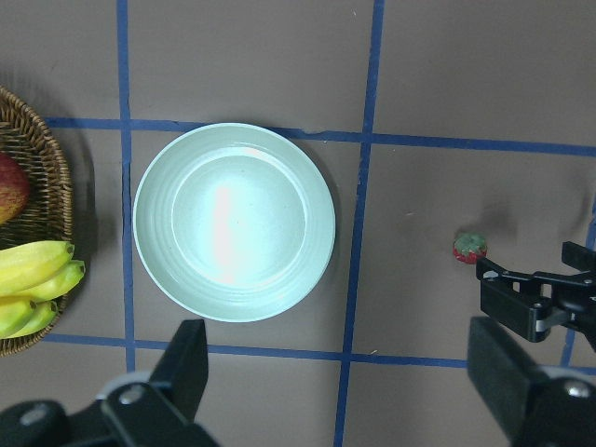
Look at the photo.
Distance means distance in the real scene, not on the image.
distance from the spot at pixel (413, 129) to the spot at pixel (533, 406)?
Roughly 0.35 meters

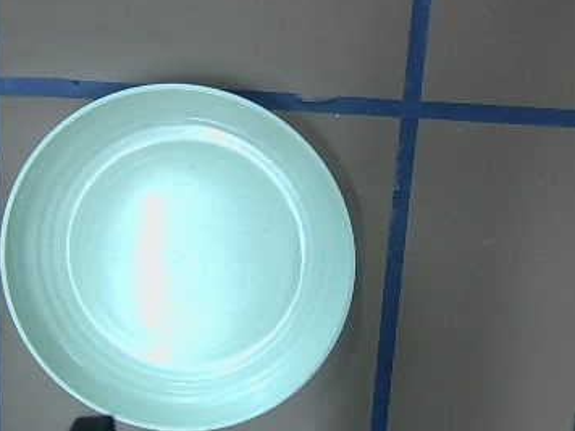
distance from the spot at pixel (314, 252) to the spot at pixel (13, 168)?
Roughly 0.18 meters

